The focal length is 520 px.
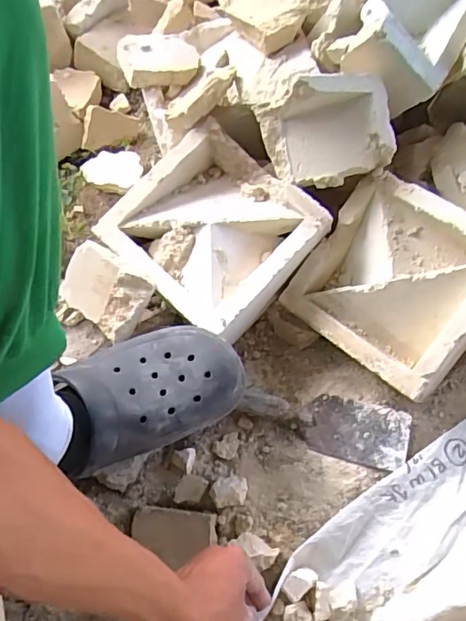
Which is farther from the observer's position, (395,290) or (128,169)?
(128,169)

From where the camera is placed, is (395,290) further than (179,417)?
Yes

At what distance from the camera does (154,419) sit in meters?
0.490

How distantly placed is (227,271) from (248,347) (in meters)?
0.117

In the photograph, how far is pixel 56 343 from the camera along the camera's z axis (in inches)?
15.12

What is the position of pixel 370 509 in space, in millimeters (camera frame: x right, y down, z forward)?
(149, 216, 554)

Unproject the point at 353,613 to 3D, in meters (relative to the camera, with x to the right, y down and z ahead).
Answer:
(0.123, 0.310, 0.519)

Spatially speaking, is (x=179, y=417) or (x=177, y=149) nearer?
(x=179, y=417)

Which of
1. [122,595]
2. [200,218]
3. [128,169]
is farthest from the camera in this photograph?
[128,169]

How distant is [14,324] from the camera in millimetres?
318

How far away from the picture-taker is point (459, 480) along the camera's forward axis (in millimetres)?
569

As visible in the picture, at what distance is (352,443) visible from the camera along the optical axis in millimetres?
586

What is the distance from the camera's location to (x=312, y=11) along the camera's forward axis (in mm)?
681

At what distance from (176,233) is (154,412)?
8.60 inches

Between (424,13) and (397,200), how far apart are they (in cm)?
25.5

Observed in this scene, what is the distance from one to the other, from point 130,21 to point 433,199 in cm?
64.6

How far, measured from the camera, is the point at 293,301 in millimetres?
619

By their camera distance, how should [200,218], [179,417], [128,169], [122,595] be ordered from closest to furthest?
[122,595], [179,417], [200,218], [128,169]

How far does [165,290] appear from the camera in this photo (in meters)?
0.592

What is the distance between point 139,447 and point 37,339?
0.637 ft

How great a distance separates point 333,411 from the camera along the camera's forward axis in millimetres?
602

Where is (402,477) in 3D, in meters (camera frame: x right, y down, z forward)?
(0.186, 0.184, 0.560)

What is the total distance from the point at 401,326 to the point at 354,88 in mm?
272
